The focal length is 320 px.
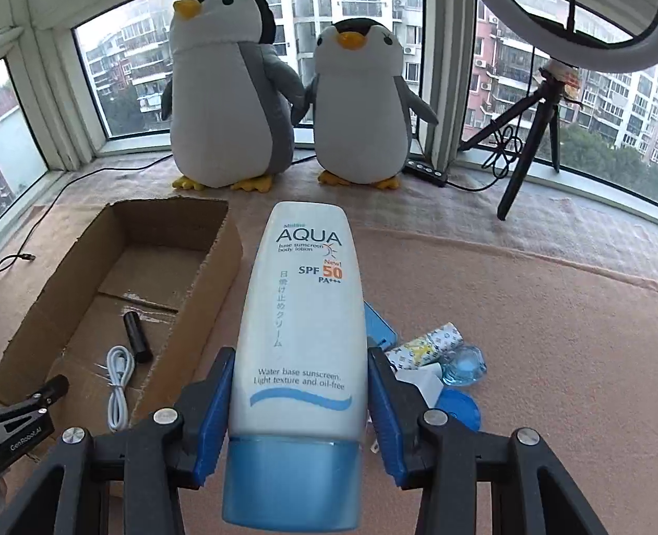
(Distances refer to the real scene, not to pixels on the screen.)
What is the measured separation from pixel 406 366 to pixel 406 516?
11.2cm

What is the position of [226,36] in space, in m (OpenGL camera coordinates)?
(-0.109, 0.263, -0.282)

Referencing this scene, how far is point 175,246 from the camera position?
1.063 feet

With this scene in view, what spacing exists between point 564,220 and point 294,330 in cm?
44.9

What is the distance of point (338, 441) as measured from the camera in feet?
0.276

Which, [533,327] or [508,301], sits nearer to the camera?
[533,327]

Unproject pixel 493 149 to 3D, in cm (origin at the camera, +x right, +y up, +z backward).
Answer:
(26.4, 18.5, -44.0)

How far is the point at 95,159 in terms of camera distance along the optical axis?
1.754 feet

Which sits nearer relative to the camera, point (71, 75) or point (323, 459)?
point (323, 459)

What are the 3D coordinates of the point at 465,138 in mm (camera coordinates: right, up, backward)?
(210, 194, -429)

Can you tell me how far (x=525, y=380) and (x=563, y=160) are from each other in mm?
412

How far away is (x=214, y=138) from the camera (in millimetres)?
358

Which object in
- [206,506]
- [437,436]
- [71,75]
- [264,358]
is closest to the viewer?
[437,436]

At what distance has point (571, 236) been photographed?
0.346m

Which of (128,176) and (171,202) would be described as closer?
(171,202)

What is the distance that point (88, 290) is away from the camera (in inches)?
10.70

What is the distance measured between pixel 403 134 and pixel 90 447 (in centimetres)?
39.2

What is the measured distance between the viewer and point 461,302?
27.9 cm

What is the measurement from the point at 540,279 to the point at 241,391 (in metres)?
0.330

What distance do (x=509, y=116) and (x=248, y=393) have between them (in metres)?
0.429

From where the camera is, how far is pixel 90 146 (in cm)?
51.7

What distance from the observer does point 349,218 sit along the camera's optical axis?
36.3 cm

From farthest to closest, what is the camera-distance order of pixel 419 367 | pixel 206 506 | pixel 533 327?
pixel 533 327, pixel 419 367, pixel 206 506
